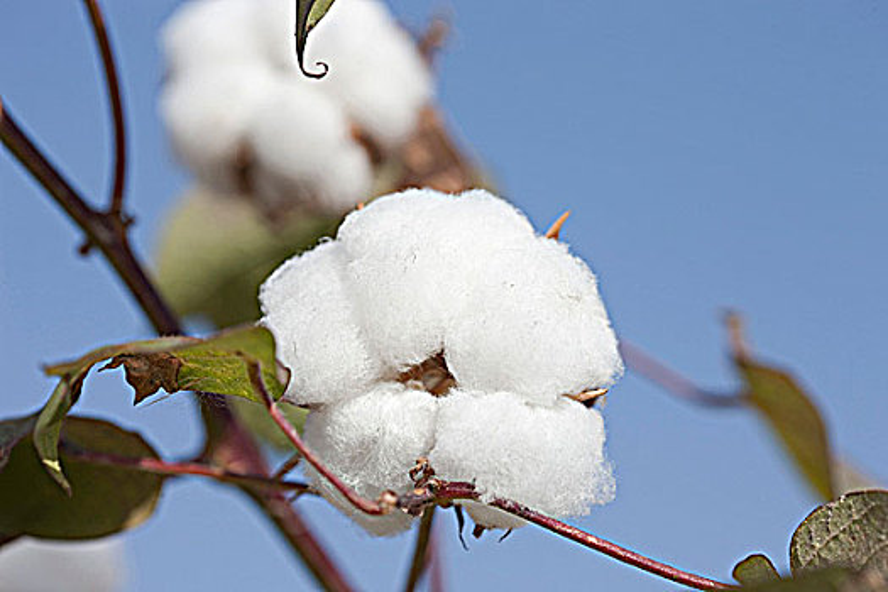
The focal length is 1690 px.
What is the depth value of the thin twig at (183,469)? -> It's about 36.7 centimeters away.
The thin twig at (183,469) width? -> Looks like 0.3 centimeters.
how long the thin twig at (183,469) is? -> My estimate is 5.5 centimeters.
